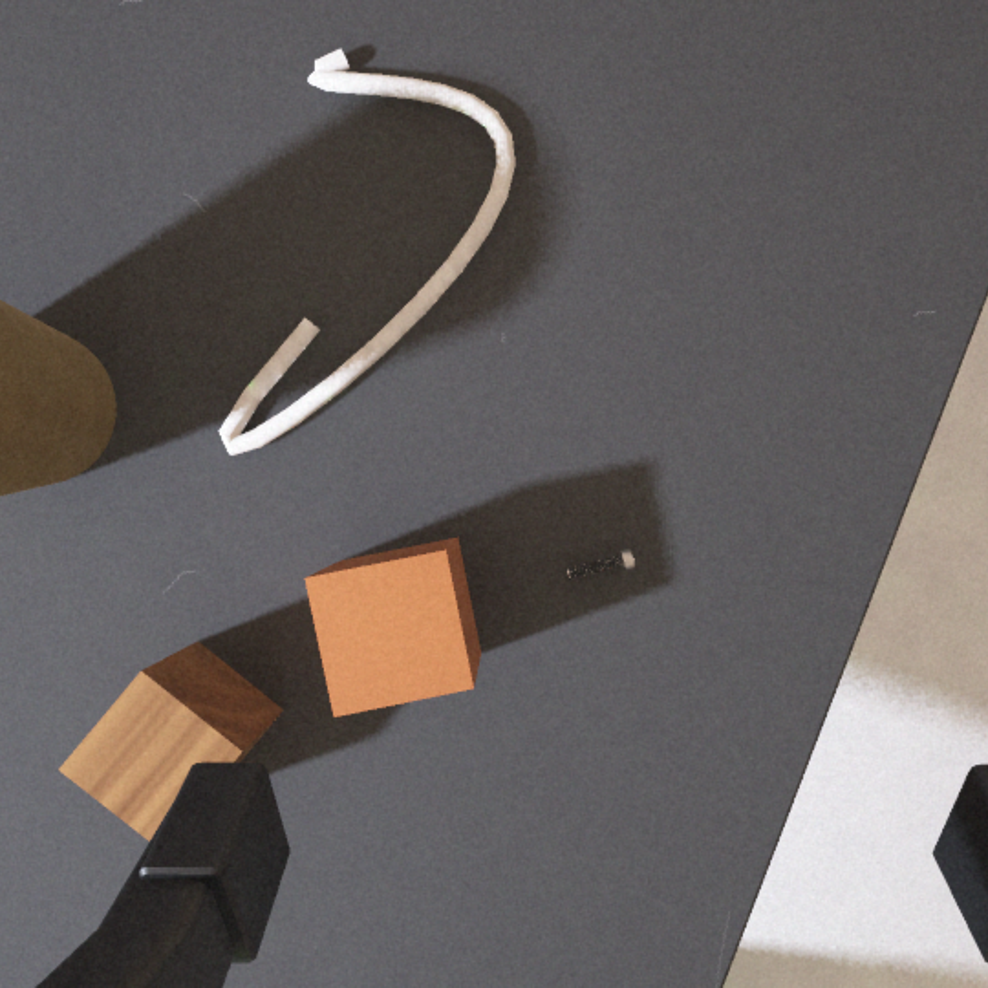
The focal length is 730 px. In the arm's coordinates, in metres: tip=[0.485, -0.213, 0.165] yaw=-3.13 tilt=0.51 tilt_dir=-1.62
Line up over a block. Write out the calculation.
Block: at (396, 626)
Where the gripper would land: (562, 624)
Gap right in the image ~ -0.046 m
Gap up in the image ~ 0.008 m
Image right, in the arm's axes = (cos(yaw), sin(yaw)) = (cos(-3.13), sin(-3.13)) = (-1.000, -0.012)
Image up, in the arm's axes = (-sin(yaw), cos(yaw)) = (0.012, -1.000)
Move = gap right * image right + gap up * image up = -0.046 * (-1.000, -0.012) + 0.008 * (0.012, -1.000) = (0.046, -0.007) m
Goal = tip + move = (0.485, -0.213) + (0.046, -0.007) = (0.531, -0.220) m
Distance to move = sqrt(0.046**2 + (-0.007)**2) = 0.047 m
Lined up already (within 0.02 m)? 0.047 >= 0.02, so no
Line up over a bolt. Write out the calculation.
Bolt: at (604, 564)
Where the gripper would land: (562, 624)
Gap right in the image ~ 0.012 m
Gap up in the image ~ 0.019 m
Image right, in the arm's axes = (cos(yaw), sin(yaw)) = (cos(-3.13), sin(-3.13)) = (-1.000, -0.012)
Image up, in the arm's axes = (-sin(yaw), cos(yaw)) = (0.012, -1.000)
Move = gap right * image right + gap up * image up = 0.012 * (-1.000, -0.012) + 0.019 * (0.012, -1.000) = (-0.012, -0.019) m
Goal = tip + move = (0.485, -0.213) + (-0.012, -0.019) = (0.473, -0.232) m
Distance to move = sqrt((-0.012)**2 + (-0.019)**2) = 0.022 m
Lined up already (within 0.02 m)? 0.022 >= 0.02, so no
